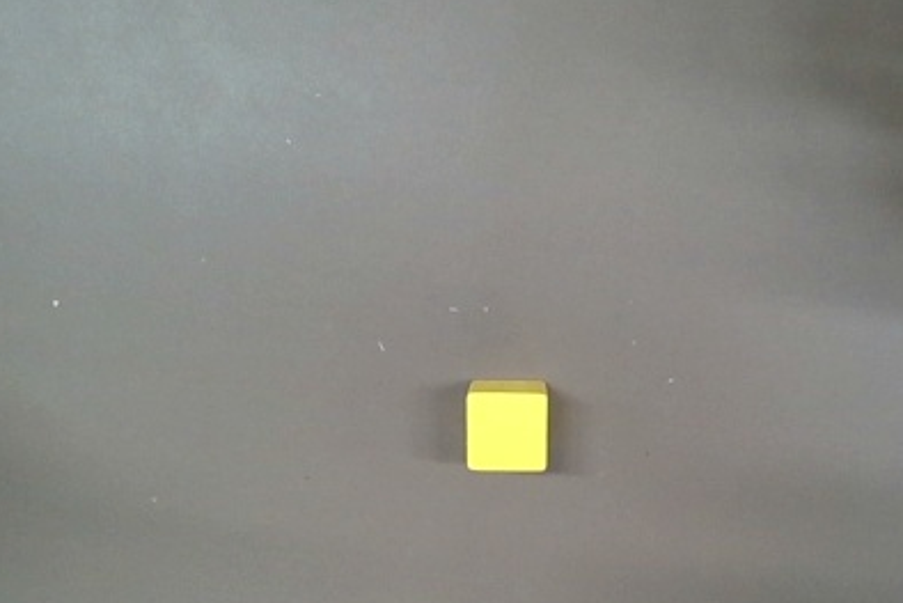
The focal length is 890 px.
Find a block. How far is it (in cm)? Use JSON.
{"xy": [505, 425], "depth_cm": 54.7}
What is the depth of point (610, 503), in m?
0.609
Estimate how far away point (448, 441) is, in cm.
60.3
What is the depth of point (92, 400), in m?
0.603
